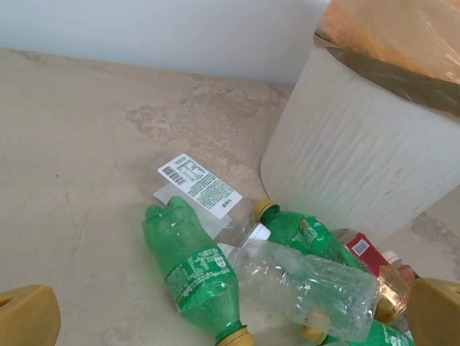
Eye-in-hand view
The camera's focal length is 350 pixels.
(1) Looking at the image, is the bin at pixel [374, 153] situated on the gripper's left or right?
Solution: To line up with the bin at pixel [374, 153], the gripper must shift right.
(2) Check whether the green bottle at pixel [199, 274] lies right of the TCP. Reply YES or NO.
Solution: NO.
(3) Robot self-check: advance 16 inches in gripper direction; still short of the green bottle at pixel [199, 274]? Reply YES or NO.
Solution: NO.
(4) Estimate the camera's range to the bin at pixel [374, 153].
Solution: The distance between the lens and the bin at pixel [374, 153] is 14.1 inches.
